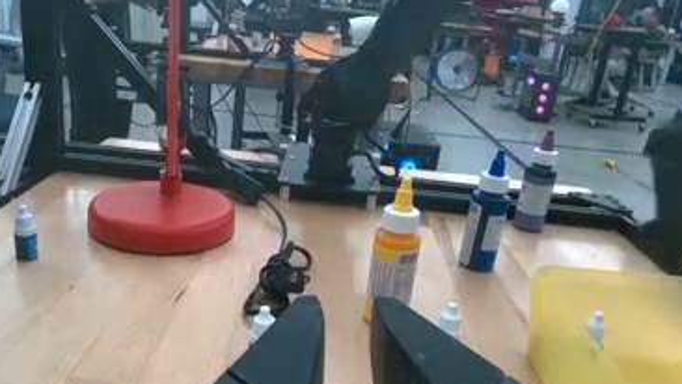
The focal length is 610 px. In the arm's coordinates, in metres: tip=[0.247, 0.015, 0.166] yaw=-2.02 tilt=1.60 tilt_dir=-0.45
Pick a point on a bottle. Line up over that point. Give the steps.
Bottle: pixel (395, 237)
Going straight down, the gripper lands: below the image
Error right in the image ≈ 0.075 m
Error up in the image ≈ 0.329 m
Image right, in the arm's axes = (cos(yaw), sin(yaw)) = (cos(-2.02), sin(-2.02)) = (-0.434, -0.901)
Image up, in the arm's axes = (-sin(yaw), cos(yaw)) = (0.901, -0.434)
Move = error right × image right + error up × image up = 0.075 × (-0.434, -0.901) + 0.329 × (0.901, -0.434) = (0.264, -0.210) m
Goal = tip + move = (0.247, 0.015) + (0.264, -0.210) = (0.511, -0.195) m
Length of the move = √(0.264² + (-0.210)²) = 0.337 m
Lined up already (within 0.02 m)? 0.337 ≥ 0.02, so no
